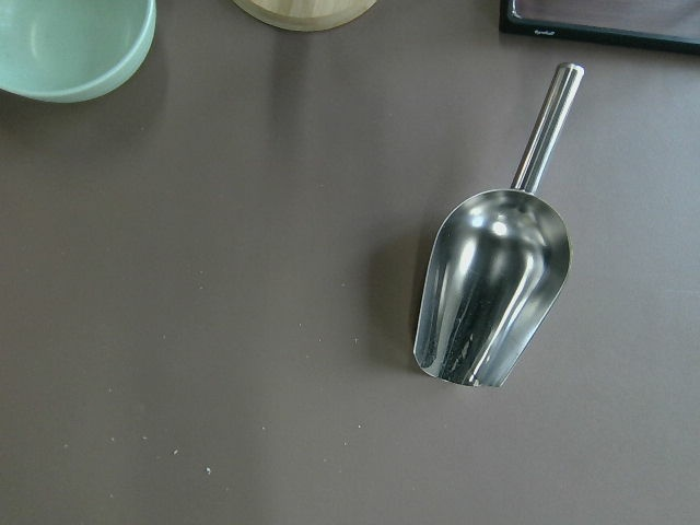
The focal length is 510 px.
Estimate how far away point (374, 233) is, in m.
0.387
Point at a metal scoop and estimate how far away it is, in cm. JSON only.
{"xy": [501, 252], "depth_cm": 37.1}
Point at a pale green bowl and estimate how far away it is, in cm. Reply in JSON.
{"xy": [67, 49], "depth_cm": 36.8}
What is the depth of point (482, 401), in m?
0.385
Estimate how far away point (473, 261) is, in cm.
37.0
